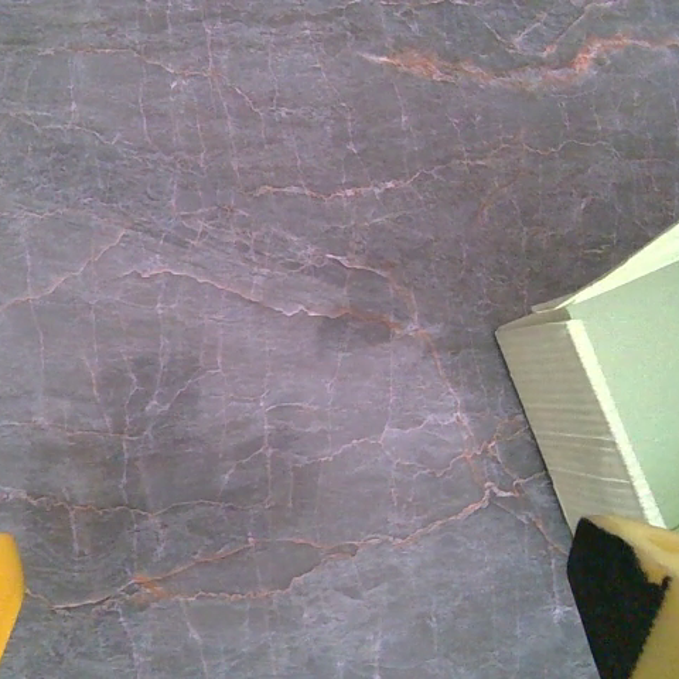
hmm, the paper box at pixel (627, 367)... left of my hand or right?
right
How far must the end effector move forward until its tips are level with the paper box?
0.124 metres
